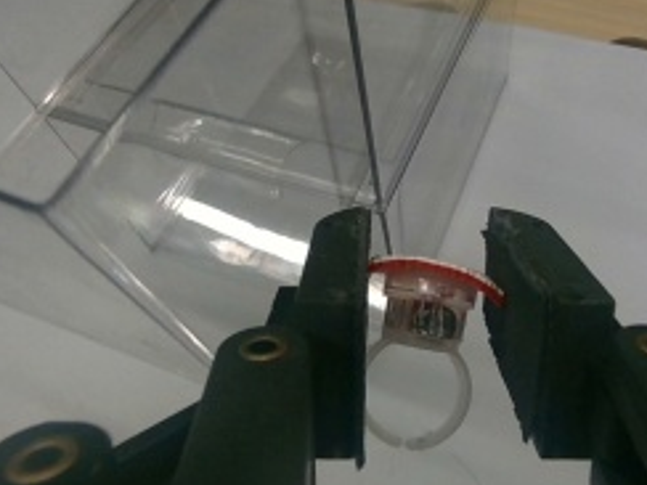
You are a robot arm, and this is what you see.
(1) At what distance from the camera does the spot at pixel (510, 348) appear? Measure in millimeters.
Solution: 84 mm.
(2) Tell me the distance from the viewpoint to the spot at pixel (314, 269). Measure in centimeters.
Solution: 8.3 cm.
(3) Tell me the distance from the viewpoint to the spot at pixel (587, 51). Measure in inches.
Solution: 14.1 in.
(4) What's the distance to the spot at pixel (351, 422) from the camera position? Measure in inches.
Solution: 3.0 in.
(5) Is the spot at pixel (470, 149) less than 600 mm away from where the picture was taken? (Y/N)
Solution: Y.
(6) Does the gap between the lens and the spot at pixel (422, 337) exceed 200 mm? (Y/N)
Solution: N.
